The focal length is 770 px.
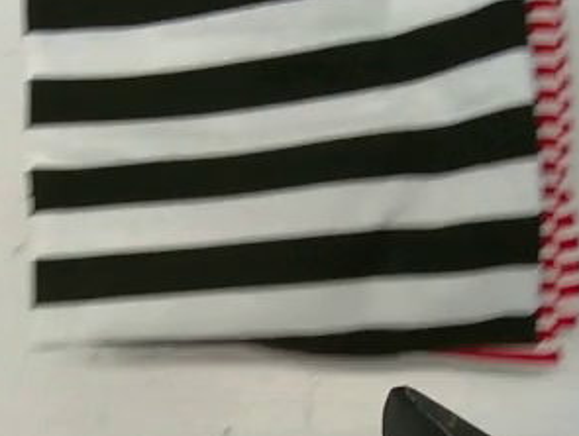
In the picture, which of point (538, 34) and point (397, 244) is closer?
point (397, 244)

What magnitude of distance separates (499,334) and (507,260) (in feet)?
0.095

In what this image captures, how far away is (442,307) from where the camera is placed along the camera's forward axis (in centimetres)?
29.4

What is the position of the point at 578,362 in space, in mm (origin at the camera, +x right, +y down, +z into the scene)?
(127, 64, 347)

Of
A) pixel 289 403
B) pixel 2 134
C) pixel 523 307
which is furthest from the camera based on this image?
pixel 2 134

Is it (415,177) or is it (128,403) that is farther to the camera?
(128,403)

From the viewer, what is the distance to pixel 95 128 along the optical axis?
12.47 inches

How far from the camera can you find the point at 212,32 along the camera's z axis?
318mm

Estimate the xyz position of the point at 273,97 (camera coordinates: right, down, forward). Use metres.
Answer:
(-0.007, -0.047, 0.313)

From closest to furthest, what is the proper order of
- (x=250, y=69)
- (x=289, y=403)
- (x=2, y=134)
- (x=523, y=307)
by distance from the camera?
(x=523, y=307)
(x=250, y=69)
(x=289, y=403)
(x=2, y=134)

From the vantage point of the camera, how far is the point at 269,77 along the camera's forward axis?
0.314 meters

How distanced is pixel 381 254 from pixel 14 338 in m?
0.206

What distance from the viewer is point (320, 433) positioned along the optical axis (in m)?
0.353

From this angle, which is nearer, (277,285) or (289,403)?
(277,285)

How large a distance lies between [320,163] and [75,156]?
0.100m

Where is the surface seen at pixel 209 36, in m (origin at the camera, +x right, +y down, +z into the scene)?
(-0.033, -0.072, 0.318)

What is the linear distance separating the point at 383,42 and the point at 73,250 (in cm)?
14.6

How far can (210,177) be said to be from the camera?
309 mm

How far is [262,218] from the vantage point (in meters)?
0.304

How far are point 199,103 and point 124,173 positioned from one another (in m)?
0.041

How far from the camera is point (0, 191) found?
41.4cm

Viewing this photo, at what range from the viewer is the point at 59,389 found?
376 millimetres

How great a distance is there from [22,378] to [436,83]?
0.806ft
